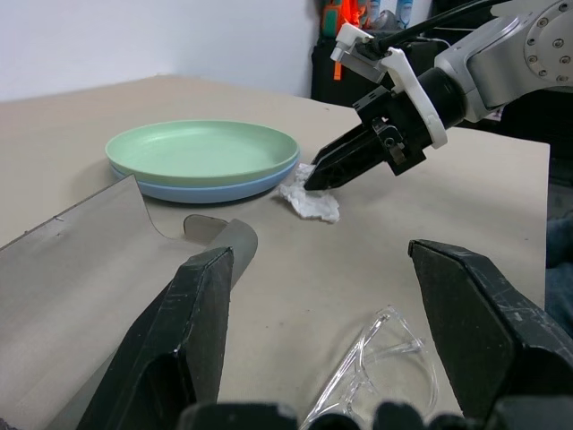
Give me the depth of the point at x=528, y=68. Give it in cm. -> It's roughly 22.9 cm from the lens.
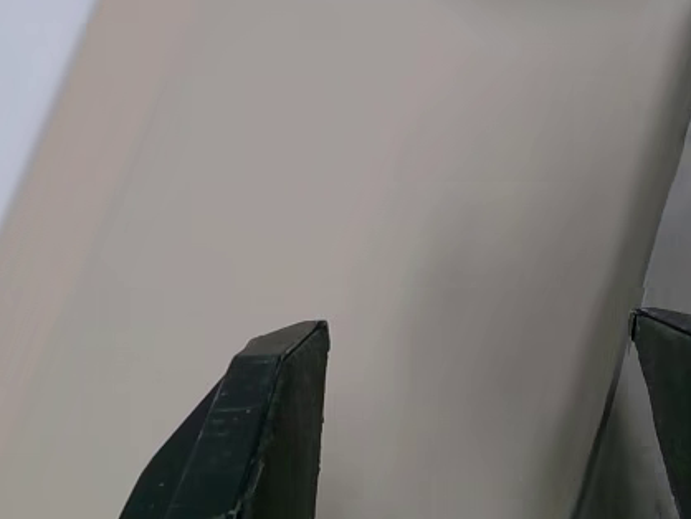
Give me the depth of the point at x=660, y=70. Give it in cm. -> It's roughly 15.0 cm from the lens.
